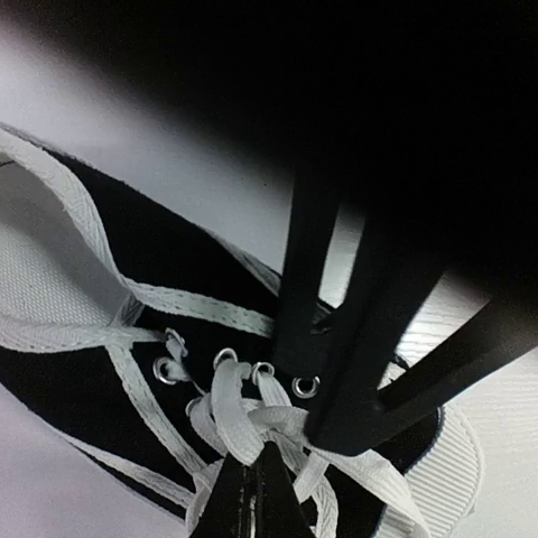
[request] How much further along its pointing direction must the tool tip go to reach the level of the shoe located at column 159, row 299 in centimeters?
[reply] 1.7
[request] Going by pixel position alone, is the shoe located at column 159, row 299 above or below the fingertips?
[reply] above
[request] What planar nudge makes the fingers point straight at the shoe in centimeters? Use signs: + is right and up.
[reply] (-2.3, 4.0)
